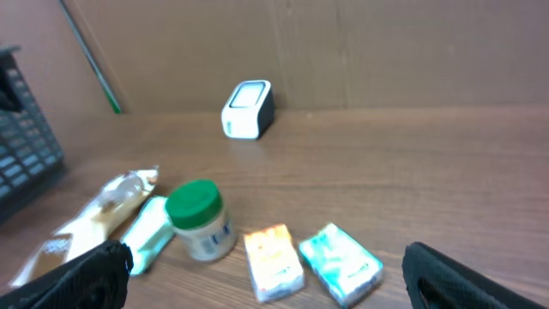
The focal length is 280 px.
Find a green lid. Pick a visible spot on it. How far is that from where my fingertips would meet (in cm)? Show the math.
Where the fingertips would meet: at (271, 255), depth ≈ 9.5 cm
Green lid: at (193, 202), depth ≈ 32.0 cm
Forward = object depth - fingertip depth = 32.0 - 9.5 = 22.5 cm
Right of the fingertips ≈ -9.0 cm
Down from the fingertips ≈ 2.2 cm
Straight-line distance = √(forward² + right² + down²) = √(22.5² + (-9.0)² + 2.2²) = 24.3 cm
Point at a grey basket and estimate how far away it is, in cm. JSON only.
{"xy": [31, 154], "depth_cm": 57.7}
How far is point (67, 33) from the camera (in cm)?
95.1
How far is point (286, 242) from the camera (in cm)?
31.5
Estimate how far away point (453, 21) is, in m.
0.471
